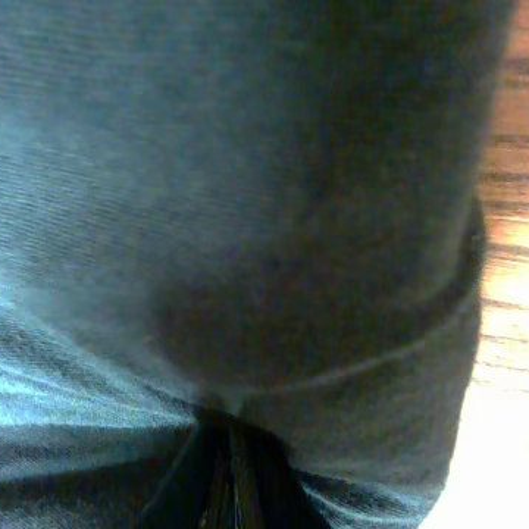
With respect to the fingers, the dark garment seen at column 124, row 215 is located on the left.
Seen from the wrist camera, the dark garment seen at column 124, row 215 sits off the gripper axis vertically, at 4.9 cm up.
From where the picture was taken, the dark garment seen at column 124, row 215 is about 6.7 cm away.
